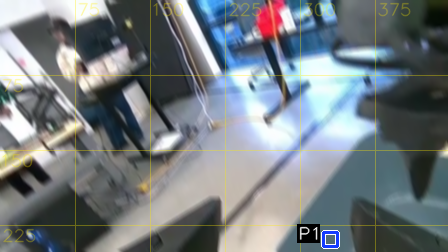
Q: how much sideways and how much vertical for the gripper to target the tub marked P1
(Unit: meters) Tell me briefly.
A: About 0.076 m to the right and 0.161 m down.
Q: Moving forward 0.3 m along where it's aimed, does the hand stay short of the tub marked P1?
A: no
